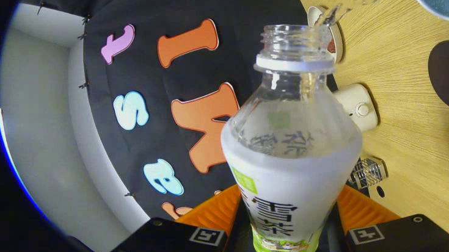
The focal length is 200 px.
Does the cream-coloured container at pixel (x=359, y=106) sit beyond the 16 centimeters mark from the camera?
yes
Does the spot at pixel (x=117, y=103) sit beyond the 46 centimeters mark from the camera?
yes
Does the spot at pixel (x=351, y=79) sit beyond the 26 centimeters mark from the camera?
yes
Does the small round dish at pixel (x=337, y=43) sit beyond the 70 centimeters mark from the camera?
no
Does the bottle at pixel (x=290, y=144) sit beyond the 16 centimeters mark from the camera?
no
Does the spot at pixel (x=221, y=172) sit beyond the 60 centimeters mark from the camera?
yes
